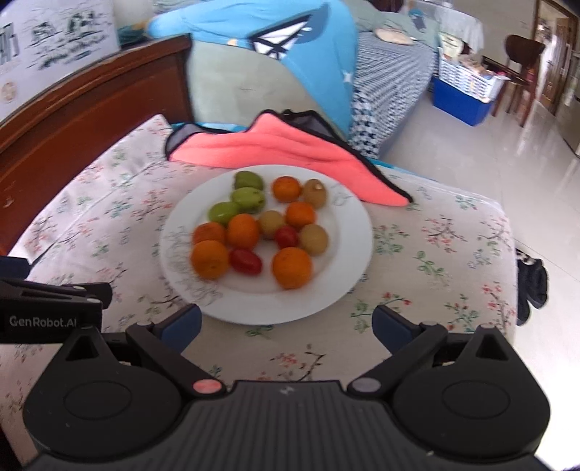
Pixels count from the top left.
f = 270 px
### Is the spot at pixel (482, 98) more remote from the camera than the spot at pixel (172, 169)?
yes

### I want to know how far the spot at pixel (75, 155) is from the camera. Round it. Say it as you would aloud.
thirty centimetres

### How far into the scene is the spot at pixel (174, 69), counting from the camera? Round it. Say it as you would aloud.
thirty-nine centimetres

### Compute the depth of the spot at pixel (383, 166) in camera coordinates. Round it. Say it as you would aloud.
thirty-five centimetres

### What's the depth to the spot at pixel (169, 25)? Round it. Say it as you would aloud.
thirty-six centimetres

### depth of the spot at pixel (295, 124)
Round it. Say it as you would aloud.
thirty-three centimetres

